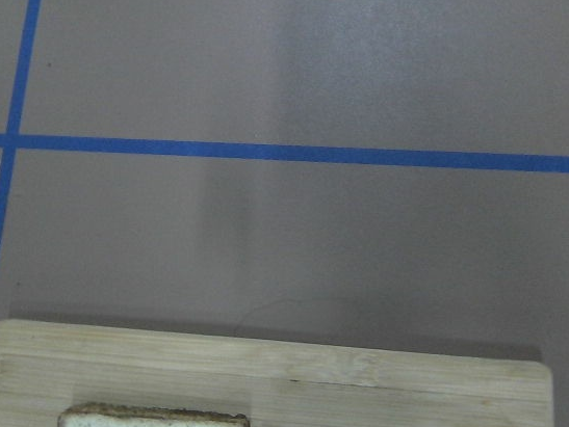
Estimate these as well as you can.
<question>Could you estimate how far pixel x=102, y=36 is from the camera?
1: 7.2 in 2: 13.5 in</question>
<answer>2</answer>
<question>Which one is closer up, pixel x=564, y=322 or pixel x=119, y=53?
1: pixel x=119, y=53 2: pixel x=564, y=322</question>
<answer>2</answer>
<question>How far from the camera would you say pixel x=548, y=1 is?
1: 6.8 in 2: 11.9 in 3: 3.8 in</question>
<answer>2</answer>
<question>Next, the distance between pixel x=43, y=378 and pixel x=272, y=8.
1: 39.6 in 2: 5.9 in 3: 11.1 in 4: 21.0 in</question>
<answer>3</answer>
